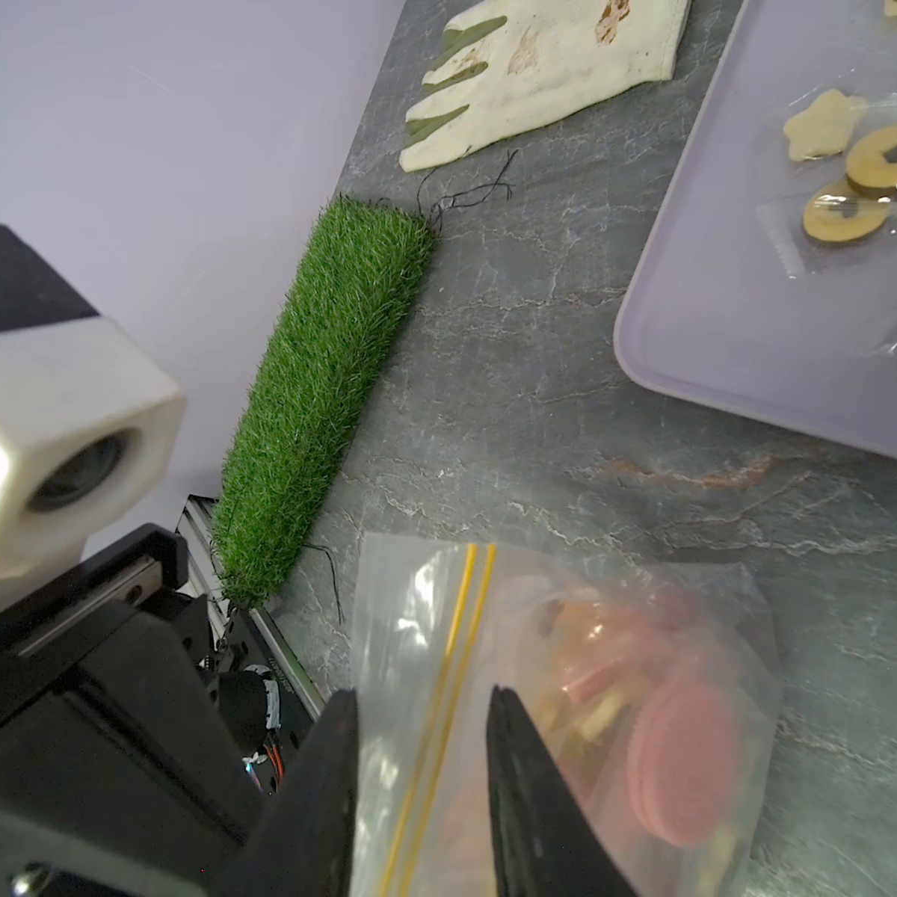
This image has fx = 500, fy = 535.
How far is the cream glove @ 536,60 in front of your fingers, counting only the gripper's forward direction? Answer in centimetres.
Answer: 39.7 cm
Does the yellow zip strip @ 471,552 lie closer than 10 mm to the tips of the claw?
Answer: No
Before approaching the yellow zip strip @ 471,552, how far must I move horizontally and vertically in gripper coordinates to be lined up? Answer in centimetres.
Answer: 1.1 cm right, 2.0 cm up
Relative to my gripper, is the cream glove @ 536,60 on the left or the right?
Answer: Right
